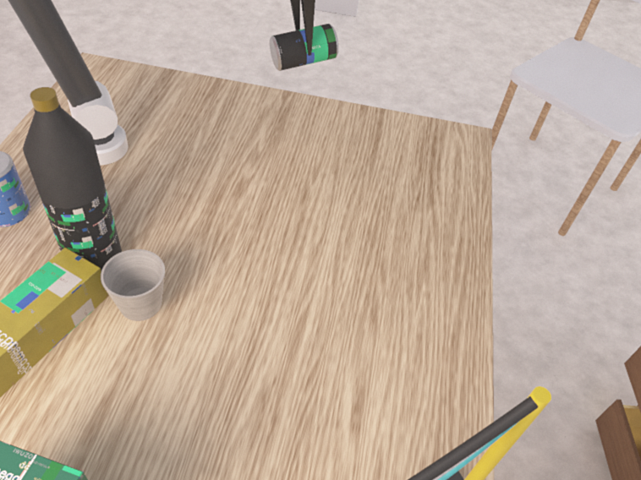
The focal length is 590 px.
**Question:** Compute the depth of the can at column 0, row 190 in camera coordinates. I need it in centimeters. Roughly is fine. Just the number.
**Answer:** 91

**Question:** What is the distance between the can at column 0, row 190 and the cup at column 134, row 280, measured point to point (centimeters)? Roughly is fine. Just the number.
**Answer:** 26

**Question:** Which is nearest the camera out of the cup at column 134, row 280 and the box at column 35, row 319?
**Answer:** box

**Question:** Is the point at column 26, row 226 more in the foreground than the point at column 34, row 469? True or false?
**Answer:** False.

**Question:** From the camera's point of view, is the point at column 21, row 171 more than 200 centimetres away? True or false?
**Answer:** False.

**Question:** I need to know if the point at column 134, row 300 is closer than 200 centimetres to the camera. True or false?
**Answer:** True.

**Question:** Using depth, how far is the box at column 35, row 319 from the point at column 287, row 46 (centimeters)? Roughly is fine. Just the number.
**Answer:** 65

